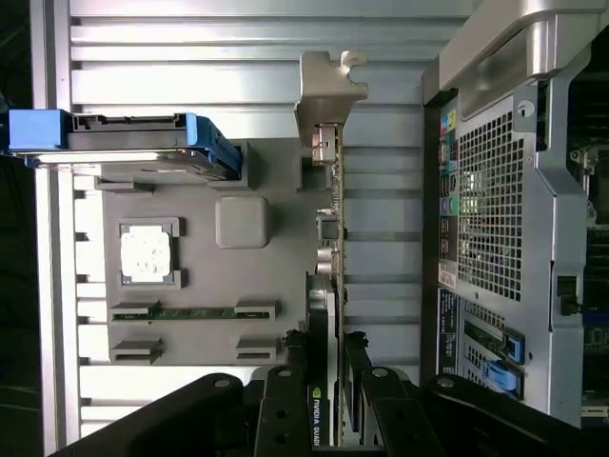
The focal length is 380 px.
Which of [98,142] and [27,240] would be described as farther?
[27,240]

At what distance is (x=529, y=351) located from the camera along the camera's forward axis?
0.201 meters

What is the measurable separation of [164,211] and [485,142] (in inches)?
10.65

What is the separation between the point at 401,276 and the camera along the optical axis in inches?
13.84

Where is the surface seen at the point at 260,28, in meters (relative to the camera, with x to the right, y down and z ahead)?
(-0.040, -0.190, 0.344)

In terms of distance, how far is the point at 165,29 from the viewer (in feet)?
1.135

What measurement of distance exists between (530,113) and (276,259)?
227 mm

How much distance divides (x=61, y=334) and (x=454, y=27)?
0.471 metres

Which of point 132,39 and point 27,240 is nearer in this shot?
point 132,39

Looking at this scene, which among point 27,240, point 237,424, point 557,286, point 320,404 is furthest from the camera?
point 27,240

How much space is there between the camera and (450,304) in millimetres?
336

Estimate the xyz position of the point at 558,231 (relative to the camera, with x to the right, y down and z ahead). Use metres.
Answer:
(0.125, -0.001, 0.182)

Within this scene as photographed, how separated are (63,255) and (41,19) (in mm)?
222

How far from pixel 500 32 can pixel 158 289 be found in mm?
316

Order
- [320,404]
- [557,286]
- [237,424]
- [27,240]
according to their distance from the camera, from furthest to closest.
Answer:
1. [27,240]
2. [557,286]
3. [320,404]
4. [237,424]

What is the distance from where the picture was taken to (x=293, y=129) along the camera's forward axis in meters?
0.348

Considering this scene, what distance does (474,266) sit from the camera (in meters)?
0.268

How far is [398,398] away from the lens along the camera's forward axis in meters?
0.093

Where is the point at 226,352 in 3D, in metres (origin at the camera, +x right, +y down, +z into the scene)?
(-0.072, 0.112, 0.351)

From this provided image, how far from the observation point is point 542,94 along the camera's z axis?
0.646 feet

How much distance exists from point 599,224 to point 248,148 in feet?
1.038

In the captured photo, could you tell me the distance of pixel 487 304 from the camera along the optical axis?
0.246m

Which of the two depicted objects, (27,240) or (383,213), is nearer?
(383,213)
